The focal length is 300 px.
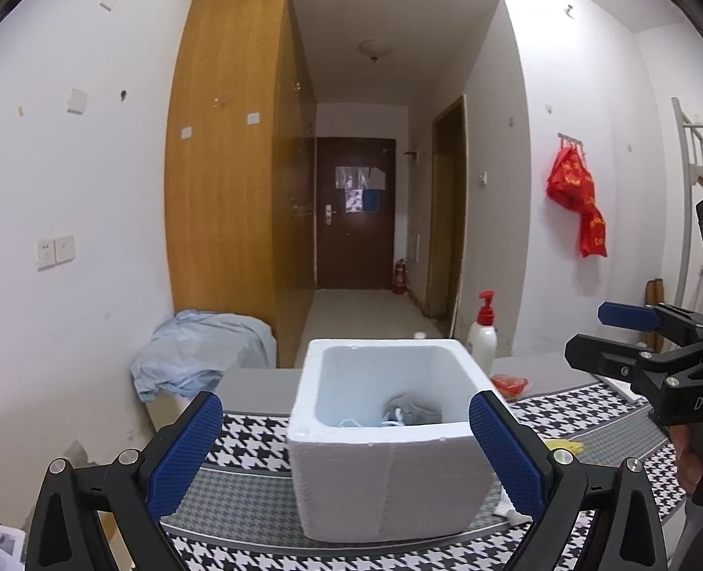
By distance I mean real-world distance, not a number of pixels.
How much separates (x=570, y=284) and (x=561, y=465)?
1.784m

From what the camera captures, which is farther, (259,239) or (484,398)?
(259,239)

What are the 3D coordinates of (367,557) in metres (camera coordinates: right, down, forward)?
(0.018, 0.268, 0.204)

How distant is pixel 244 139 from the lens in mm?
1243

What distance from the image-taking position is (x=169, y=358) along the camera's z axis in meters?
1.044

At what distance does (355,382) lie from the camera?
345 millimetres

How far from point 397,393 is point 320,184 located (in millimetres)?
3686

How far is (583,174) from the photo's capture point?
1123mm

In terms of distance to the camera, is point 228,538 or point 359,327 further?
point 359,327

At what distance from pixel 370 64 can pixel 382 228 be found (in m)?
2.108

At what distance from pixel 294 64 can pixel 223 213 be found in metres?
1.219

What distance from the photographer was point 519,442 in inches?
2.78

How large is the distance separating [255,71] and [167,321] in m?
1.354

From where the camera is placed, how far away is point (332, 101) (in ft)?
11.203

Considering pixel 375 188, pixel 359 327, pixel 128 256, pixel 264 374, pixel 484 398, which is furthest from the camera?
pixel 375 188

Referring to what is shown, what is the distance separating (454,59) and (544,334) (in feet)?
7.434

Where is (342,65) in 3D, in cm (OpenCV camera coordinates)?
(-7.9, -219.2, 237.8)

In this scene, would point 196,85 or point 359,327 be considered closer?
point 196,85

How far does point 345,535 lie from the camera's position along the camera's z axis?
21.3 centimetres

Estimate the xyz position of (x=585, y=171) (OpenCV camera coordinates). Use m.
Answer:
(1.242, -0.629, 1.138)

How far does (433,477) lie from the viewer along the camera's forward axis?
193 millimetres

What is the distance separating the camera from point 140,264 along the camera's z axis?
1.107m

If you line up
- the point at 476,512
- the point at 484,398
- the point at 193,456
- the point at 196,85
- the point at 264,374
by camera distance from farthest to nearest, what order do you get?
the point at 196,85, the point at 264,374, the point at 476,512, the point at 484,398, the point at 193,456
